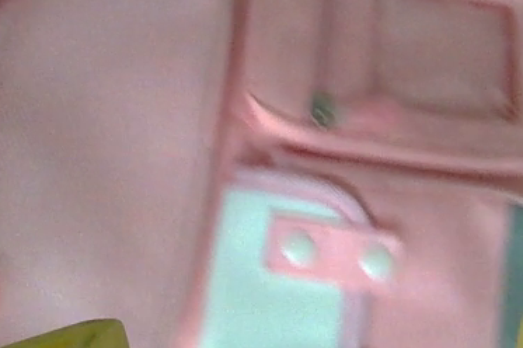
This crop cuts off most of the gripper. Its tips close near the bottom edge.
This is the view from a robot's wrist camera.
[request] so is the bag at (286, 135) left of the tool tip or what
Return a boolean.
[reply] True
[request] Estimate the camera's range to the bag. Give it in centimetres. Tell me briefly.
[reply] Roughly 24.1 centimeters from the viewpoint.
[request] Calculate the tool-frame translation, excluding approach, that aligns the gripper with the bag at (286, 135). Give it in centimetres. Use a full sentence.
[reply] It's 1.3 centimeters left and 3.1 centimeters down in the gripper's frame.
